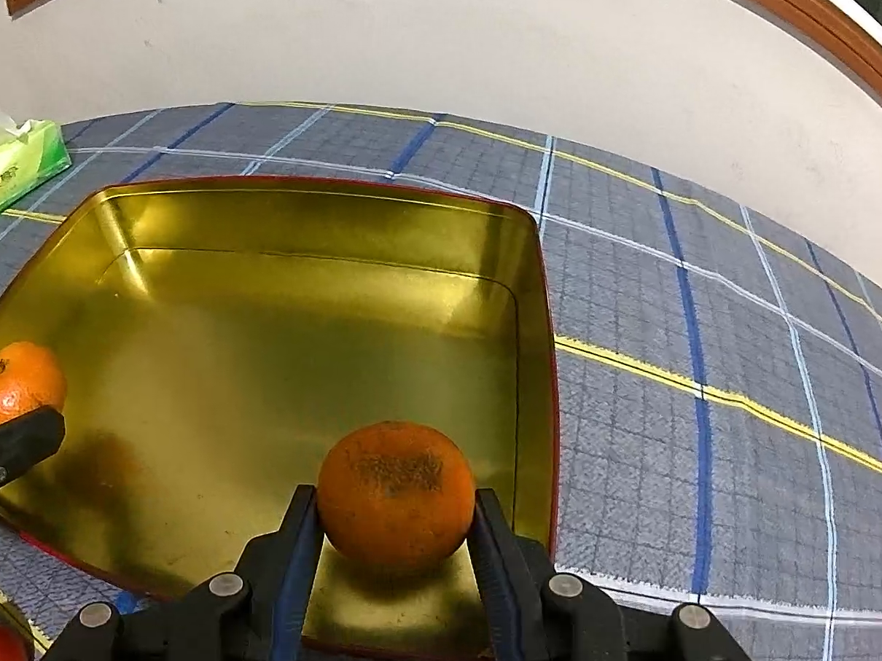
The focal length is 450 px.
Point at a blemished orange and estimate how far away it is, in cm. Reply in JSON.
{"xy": [394, 488], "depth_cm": 10.2}
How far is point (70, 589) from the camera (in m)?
0.127
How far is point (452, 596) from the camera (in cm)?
13.8
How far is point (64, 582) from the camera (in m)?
0.128
